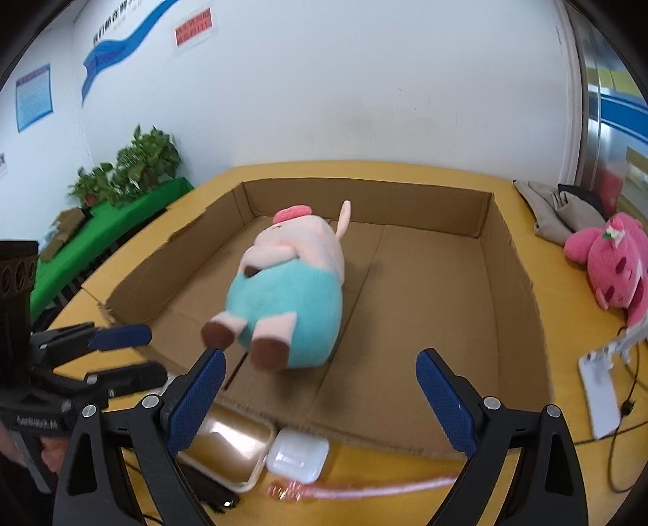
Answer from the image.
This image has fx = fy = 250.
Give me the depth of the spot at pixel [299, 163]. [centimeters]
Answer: About 84.4 centimeters.
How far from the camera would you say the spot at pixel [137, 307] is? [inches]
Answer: Somewhere near 10.6 inches.
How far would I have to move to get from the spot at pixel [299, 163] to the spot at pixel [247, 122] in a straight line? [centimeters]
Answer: I'd say 29.1 centimeters.
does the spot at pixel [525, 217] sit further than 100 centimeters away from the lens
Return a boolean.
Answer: False
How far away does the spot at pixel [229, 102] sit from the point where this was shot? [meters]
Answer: Estimated at 0.768 meters.
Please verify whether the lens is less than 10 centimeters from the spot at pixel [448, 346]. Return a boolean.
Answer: False
